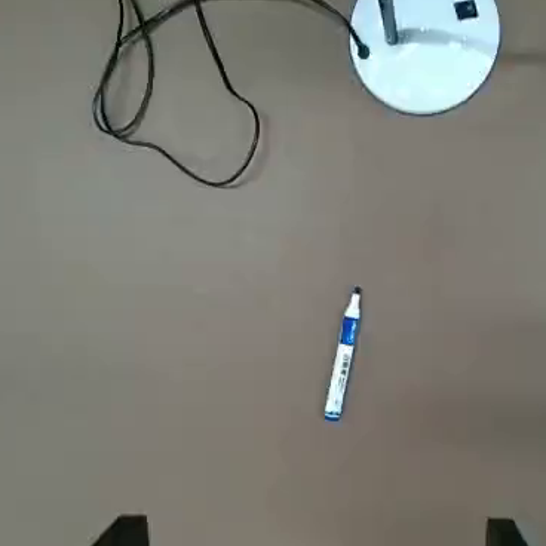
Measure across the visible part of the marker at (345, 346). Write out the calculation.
True size ≈ 13.4 cm
Opposite edges: (331, 420), (357, 289)
Size in pixels = √((357 - 331)² + (420 - 289)²) = 134 px
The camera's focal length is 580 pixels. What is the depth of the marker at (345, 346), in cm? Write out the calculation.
Distance from the camera = focal length · true size / size in pixels = 580 · 13.4 / 134 = 58.0 cm
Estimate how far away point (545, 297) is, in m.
0.57
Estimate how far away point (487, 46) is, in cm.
53.1
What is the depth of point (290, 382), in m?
0.59
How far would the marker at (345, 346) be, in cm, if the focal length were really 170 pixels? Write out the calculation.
Distance from the camera = focal length · true size / size in pixels = 170 · 13.4 / 134 = 17.0 cm
